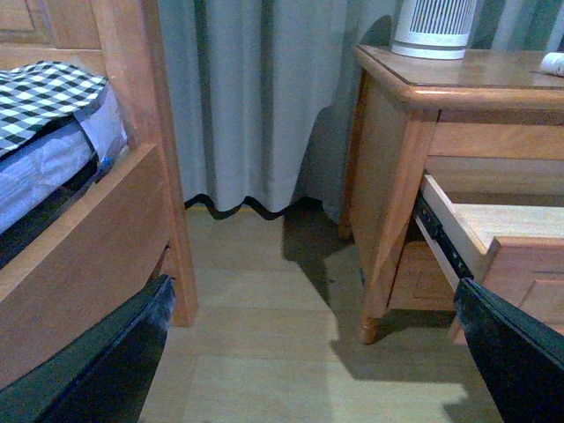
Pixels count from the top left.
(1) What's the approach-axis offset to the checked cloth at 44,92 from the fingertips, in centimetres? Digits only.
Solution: 31.0
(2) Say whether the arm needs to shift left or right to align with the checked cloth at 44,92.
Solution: left
